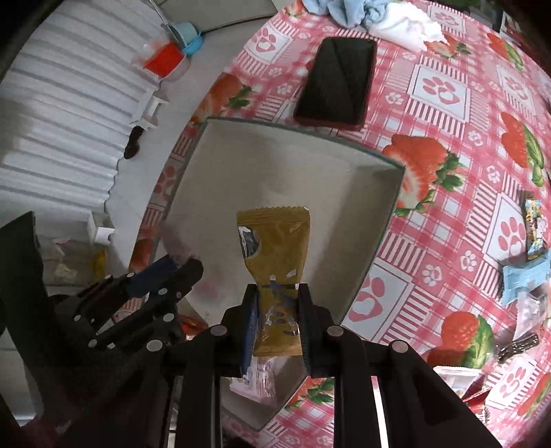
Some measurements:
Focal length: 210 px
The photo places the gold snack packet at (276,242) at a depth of 11.5 cm.
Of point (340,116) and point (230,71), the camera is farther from point (230,71).
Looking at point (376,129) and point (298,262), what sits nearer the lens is point (298,262).
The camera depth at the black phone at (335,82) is 18.2 cm.
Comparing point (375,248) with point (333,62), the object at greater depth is point (333,62).
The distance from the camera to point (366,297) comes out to 16.5 cm.
